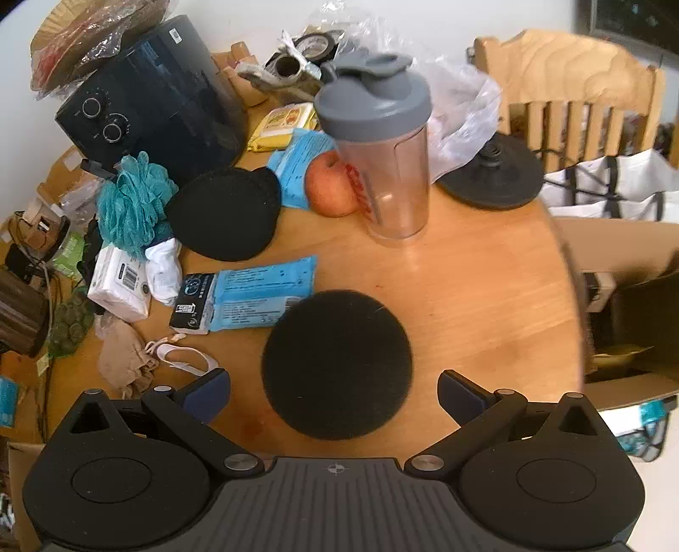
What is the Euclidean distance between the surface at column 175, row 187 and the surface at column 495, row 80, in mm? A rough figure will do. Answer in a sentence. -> The actual distance between the surface at column 175, row 187 and the surface at column 495, row 80 is close to 437mm.
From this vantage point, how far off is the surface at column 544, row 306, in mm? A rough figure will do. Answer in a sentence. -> Relative to the camera, the surface at column 544, row 306 sits at a depth of 264mm.
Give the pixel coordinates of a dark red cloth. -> I can't answer that: there isn't a dark red cloth in the photo.
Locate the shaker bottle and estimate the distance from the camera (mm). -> column 382, row 139, 204mm
